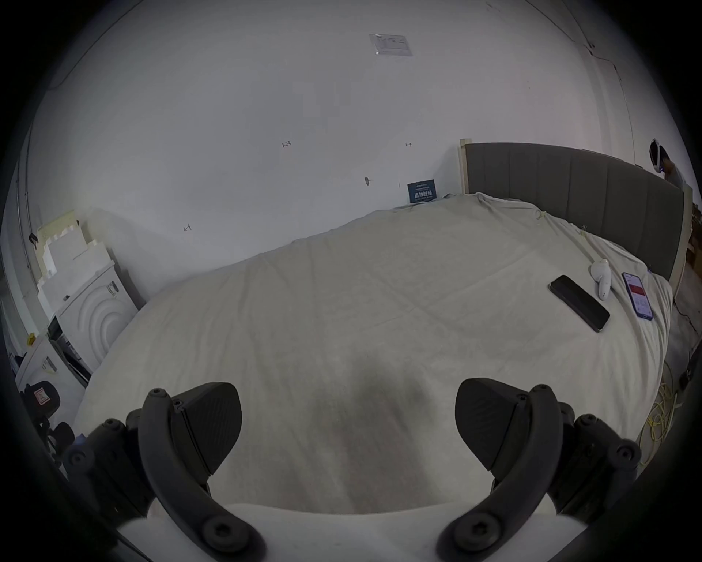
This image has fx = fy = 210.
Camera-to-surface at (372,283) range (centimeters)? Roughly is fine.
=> About 49 cm
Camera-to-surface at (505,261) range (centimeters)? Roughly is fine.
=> About 43 cm
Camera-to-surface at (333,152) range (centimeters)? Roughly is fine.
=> About 89 cm
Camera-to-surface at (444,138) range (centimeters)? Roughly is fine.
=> About 94 cm
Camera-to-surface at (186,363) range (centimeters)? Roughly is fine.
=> About 37 cm
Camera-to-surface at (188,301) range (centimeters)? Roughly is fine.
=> About 67 cm
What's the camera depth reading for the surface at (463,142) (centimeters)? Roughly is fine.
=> About 90 cm
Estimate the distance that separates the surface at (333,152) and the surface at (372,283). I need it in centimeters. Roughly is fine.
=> About 76 cm
